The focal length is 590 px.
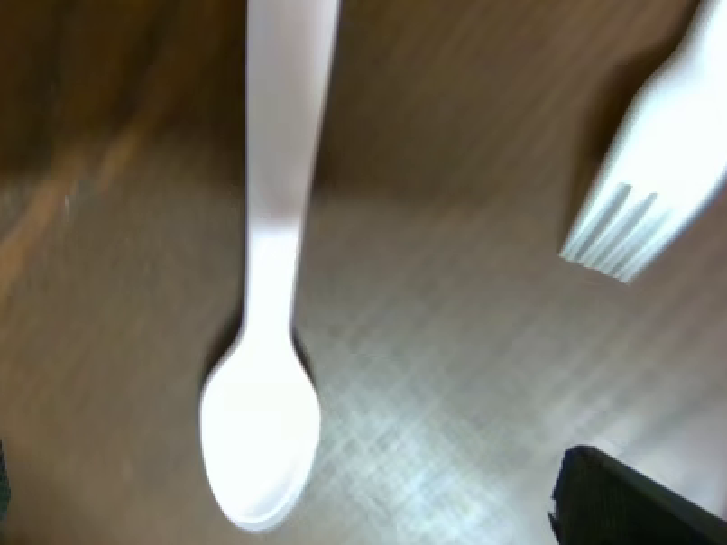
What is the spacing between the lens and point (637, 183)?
6.02 inches

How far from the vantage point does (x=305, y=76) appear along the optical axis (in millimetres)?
148

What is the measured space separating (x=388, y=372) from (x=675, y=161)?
0.088 meters

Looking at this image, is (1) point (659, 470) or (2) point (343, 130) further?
(1) point (659, 470)

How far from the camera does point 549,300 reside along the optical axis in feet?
0.547

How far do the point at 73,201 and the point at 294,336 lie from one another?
0.072 metres

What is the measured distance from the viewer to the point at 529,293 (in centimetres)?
16.6

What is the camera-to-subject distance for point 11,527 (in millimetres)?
172

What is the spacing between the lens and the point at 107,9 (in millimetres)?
141

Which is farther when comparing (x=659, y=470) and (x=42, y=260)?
(x=659, y=470)

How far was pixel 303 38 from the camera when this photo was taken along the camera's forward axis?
14.6 cm

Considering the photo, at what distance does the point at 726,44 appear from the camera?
15.1 cm

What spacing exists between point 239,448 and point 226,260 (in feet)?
0.185

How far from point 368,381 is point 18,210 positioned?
10.9 centimetres

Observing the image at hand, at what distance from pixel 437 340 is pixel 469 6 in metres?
0.086

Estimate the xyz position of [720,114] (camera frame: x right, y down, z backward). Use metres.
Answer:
(0.083, -0.037, -0.150)

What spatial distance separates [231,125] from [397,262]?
2.25 inches

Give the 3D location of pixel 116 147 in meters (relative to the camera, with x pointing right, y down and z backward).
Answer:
(-0.066, -0.034, -0.149)

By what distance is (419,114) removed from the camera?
15.3 cm

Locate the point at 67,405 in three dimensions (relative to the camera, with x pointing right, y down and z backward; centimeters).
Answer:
(-8.8, 4.0, -16.4)
